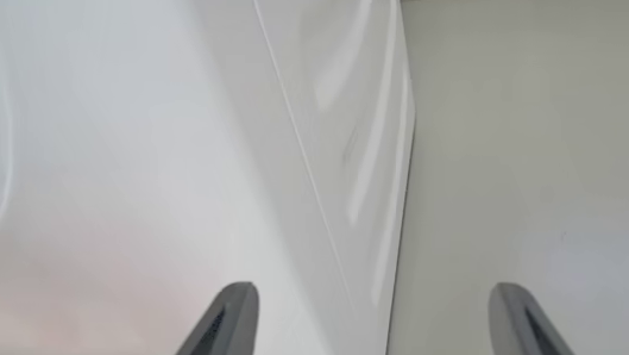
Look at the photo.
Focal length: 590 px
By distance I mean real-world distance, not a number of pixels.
The direct distance between point column 573, row 248 and point column 37, row 89 works out to 449 mm.
Between point column 482, row 237 and point column 358, row 247, the one that comes first in depth is point column 358, row 247.
In camera coordinates, point column 547, row 181 has a depth of 571 mm.
In camera coordinates, point column 180, row 237 has a depth of 265 mm.
